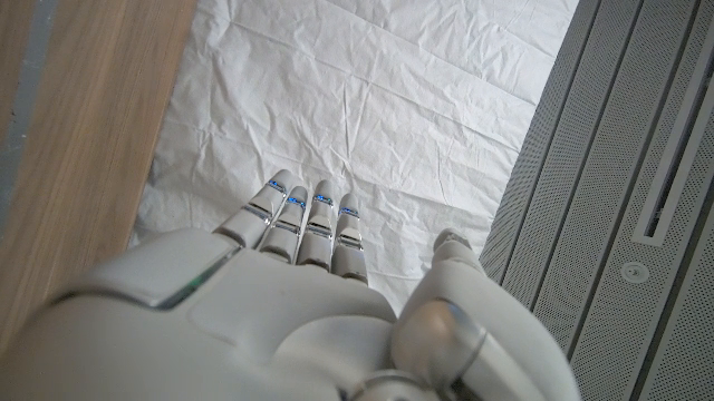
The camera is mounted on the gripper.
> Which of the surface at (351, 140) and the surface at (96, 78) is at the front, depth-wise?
The nearer one is the surface at (96, 78).
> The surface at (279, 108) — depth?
Roughly 518 millimeters from the viewpoint.
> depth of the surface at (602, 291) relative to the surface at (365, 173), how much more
Around 418 millimeters deeper.
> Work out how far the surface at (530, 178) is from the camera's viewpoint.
The camera is 1409 millimeters from the surface at (530, 178).
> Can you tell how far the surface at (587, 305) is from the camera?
I'd estimate 1038 millimeters.
